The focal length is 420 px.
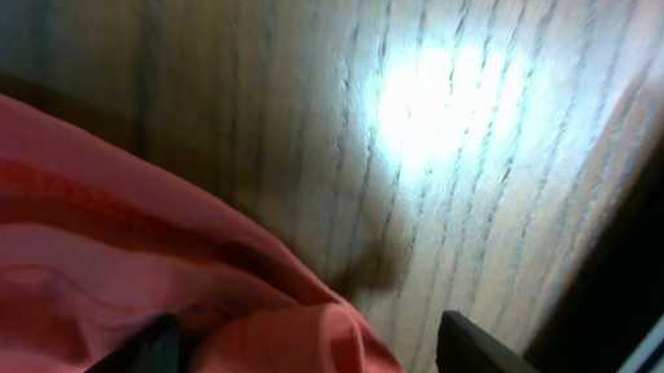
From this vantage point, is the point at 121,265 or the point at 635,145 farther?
the point at 635,145

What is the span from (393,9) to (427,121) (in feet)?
0.074

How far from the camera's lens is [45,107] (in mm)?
64

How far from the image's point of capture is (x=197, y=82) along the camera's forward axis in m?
0.068

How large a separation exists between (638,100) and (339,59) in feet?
0.225

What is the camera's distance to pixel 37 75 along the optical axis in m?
0.062

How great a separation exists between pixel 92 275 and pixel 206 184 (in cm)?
2.7

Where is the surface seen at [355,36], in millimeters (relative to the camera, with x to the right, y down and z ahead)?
(4, -25, 72)

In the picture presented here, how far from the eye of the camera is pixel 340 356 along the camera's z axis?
0.079 metres

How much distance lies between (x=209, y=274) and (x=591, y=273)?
10.5cm

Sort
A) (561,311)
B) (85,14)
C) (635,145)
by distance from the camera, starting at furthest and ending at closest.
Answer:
(561,311)
(635,145)
(85,14)

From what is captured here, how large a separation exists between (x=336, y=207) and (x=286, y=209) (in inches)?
0.42

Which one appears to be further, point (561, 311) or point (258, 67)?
point (561, 311)

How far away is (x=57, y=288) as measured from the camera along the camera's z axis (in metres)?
0.075

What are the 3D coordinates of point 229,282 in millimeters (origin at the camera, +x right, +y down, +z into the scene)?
(-21, 19, 83)

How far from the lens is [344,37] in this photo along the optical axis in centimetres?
7.1

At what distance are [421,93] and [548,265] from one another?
6.6 cm

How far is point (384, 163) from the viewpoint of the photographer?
8.6cm

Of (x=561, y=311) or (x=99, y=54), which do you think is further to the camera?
(x=561, y=311)

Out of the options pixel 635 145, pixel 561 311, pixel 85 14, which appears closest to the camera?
pixel 85 14

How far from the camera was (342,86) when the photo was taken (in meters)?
0.075

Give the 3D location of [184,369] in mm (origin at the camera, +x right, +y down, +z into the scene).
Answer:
(-32, 39, 87)

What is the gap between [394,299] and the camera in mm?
106
